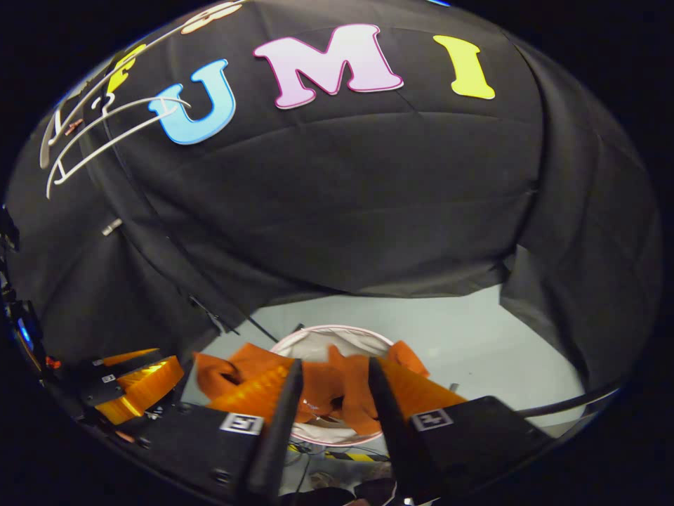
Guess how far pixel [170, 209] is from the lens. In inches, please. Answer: 24.9 in.
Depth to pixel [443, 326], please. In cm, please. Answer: 82.8 cm.
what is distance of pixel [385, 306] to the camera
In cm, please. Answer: 95.2 cm.
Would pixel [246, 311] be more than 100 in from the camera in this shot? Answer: No.
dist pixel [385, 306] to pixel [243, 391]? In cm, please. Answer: 92.0 cm.
